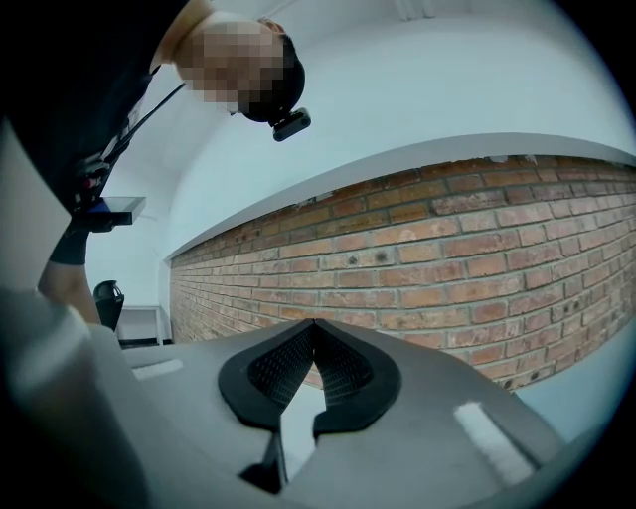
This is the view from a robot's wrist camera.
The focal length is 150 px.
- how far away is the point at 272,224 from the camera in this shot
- 25.2in or so.
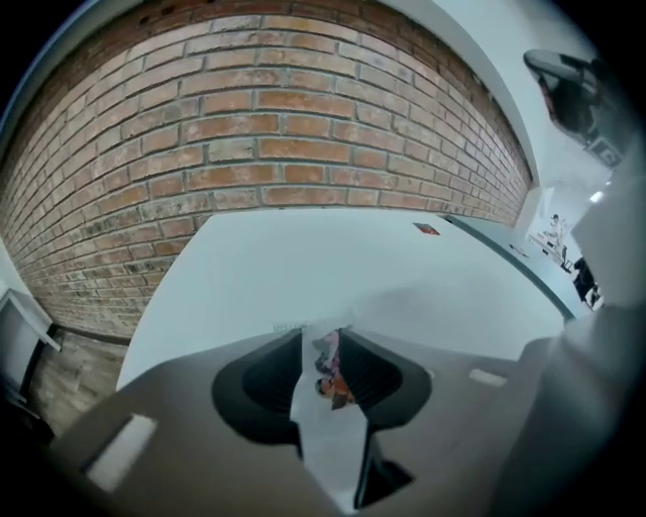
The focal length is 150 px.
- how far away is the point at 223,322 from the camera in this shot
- 4.8in or so.
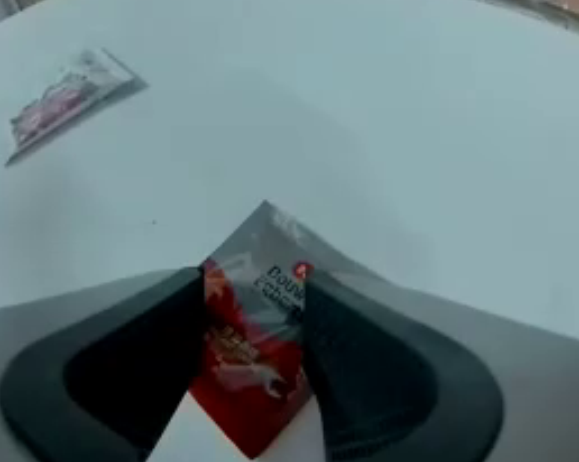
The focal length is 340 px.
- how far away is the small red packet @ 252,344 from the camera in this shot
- 4.4in or so.
